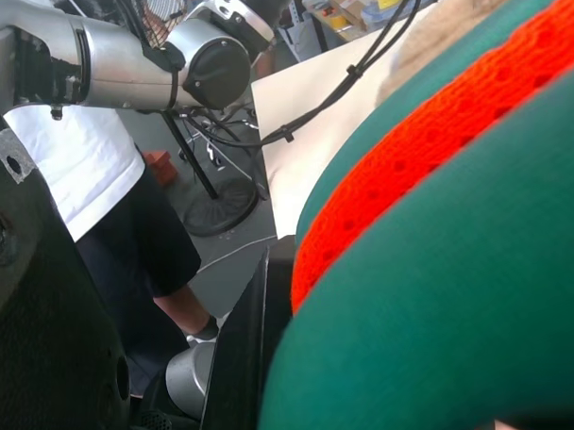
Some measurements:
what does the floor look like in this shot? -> plain grey
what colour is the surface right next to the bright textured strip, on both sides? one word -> Green
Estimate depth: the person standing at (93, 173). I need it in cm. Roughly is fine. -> 53 cm
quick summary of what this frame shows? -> A tilted workshop view with a silver robot arm at the top left, a person in a white top and dark shorts behind it, and a big smooth green shape with a red-orange textured strip filling the right side.
